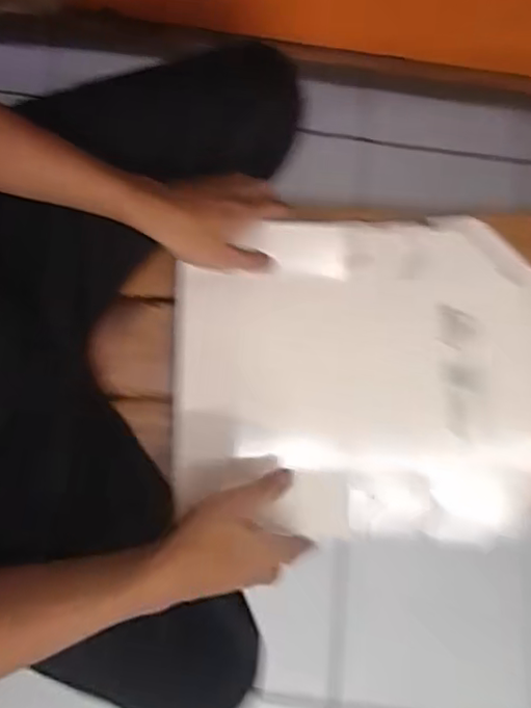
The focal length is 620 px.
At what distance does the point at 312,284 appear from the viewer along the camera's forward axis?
64.4 cm

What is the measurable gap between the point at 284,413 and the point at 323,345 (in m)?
0.08

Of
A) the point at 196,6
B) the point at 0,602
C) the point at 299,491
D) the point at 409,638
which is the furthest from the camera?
the point at 409,638

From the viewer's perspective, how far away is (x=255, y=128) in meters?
0.53

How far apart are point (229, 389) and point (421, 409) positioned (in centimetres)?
18.5

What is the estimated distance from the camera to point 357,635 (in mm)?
1144

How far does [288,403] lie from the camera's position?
0.65 meters

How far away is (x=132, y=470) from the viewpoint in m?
0.59

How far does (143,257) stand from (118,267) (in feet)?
0.09

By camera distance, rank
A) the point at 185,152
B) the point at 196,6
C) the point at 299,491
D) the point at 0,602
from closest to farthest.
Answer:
the point at 0,602
the point at 185,152
the point at 299,491
the point at 196,6

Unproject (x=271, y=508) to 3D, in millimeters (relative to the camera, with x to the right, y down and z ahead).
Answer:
(-2, 129, 646)

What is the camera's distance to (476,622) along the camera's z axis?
45.37 inches

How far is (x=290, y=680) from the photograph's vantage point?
1.12 metres

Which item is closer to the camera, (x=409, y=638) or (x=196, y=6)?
(x=196, y=6)

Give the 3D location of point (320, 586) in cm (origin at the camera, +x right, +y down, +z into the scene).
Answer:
(7.1, 34.1, 116.5)

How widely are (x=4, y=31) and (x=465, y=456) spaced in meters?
0.85

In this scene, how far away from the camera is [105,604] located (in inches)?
19.08

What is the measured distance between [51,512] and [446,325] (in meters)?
0.41

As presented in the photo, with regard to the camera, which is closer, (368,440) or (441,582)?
(368,440)

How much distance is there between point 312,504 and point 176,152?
0.35 metres

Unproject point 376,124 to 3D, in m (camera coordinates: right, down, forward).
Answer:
(0.209, -0.444, 1.147)

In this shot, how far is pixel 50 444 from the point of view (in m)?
0.57

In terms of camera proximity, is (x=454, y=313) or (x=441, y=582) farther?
(x=441, y=582)
